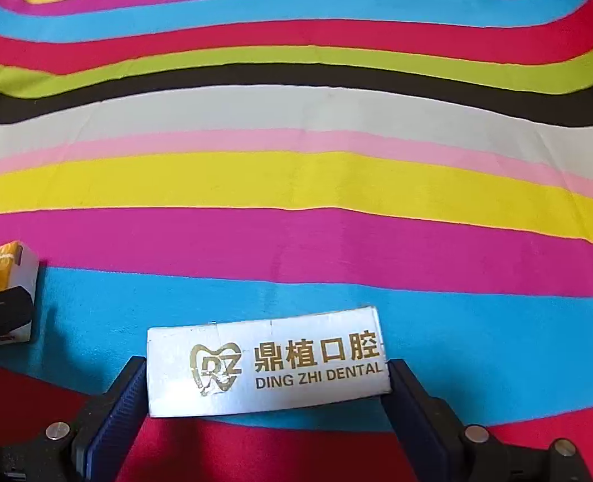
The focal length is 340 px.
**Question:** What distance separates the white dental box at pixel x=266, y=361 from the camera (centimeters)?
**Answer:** 10.2

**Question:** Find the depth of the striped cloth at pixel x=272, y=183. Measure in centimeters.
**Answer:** 18.7

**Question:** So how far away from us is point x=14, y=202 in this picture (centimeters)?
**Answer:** 18.8

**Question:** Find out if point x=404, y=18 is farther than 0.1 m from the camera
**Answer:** Yes

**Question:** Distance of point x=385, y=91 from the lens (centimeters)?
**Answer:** 24.4

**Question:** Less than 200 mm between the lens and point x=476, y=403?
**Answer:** Yes

